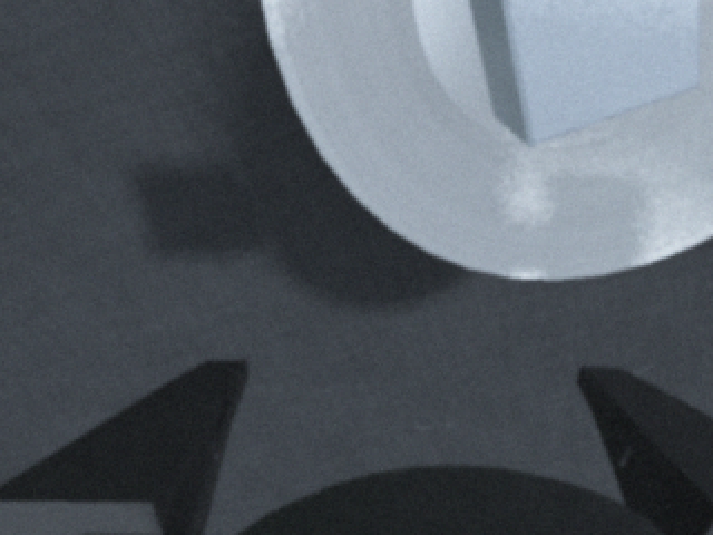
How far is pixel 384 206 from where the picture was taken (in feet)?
0.41

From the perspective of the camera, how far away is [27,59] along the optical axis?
13.2 centimetres

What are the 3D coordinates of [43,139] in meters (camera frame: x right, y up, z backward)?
(-0.088, 0.035, -0.142)

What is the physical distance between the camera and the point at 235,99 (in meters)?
0.14

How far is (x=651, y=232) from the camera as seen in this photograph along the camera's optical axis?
13.0cm

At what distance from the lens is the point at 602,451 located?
20.0 cm

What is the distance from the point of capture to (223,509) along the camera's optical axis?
22.1 centimetres

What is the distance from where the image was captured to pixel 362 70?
0.390ft

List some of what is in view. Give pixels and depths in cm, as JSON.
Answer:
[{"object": "block", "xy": [593, 14], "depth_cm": 8.9}, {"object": "plate", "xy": [642, 179], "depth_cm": 13.1}]

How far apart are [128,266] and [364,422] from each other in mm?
106

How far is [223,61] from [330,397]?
122 millimetres

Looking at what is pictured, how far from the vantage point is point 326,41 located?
0.11 meters

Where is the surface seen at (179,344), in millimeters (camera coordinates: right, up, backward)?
(-64, -29, -175)
